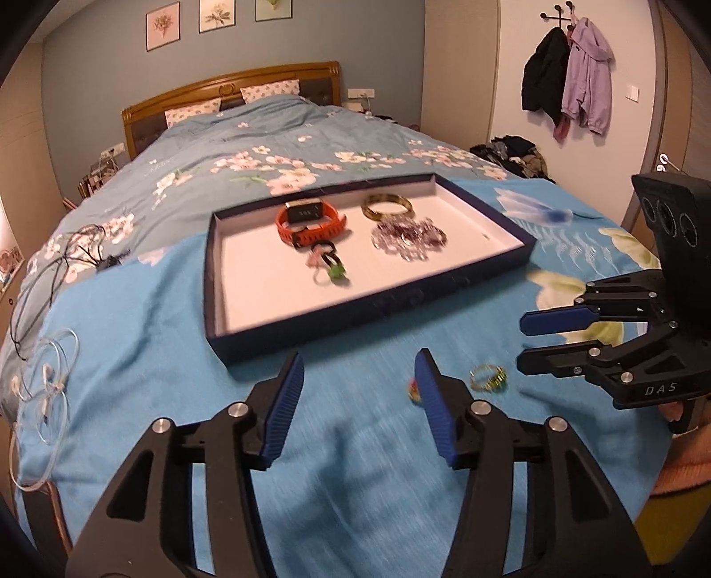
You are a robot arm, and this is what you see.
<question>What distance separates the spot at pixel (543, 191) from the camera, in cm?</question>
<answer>That's 43.0 cm.</answer>
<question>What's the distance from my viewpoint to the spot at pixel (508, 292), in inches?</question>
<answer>About 8.7 in from the camera.</answer>
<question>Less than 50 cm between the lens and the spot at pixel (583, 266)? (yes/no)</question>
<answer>yes</answer>
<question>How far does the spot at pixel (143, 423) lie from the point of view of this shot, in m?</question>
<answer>0.123 m.</answer>
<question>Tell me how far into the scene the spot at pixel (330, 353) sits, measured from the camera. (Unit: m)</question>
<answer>That's 0.178 m.</answer>
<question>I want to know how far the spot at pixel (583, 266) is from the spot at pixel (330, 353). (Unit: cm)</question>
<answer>Roughly 31.4 cm.</answer>
